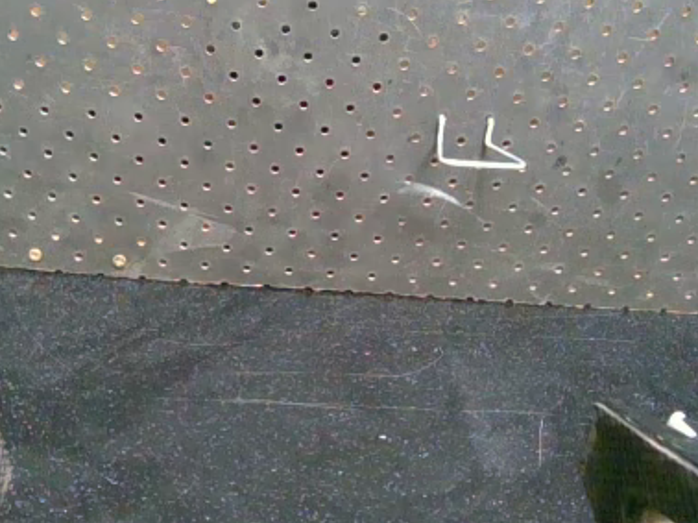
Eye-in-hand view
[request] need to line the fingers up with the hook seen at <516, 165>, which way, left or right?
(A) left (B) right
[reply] (B) right
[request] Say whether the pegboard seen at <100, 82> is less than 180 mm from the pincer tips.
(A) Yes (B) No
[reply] (B) No
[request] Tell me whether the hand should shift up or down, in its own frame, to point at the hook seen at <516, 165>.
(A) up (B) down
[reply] (B) down
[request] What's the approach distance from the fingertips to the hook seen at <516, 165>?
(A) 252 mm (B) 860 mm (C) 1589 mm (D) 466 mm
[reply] (A) 252 mm
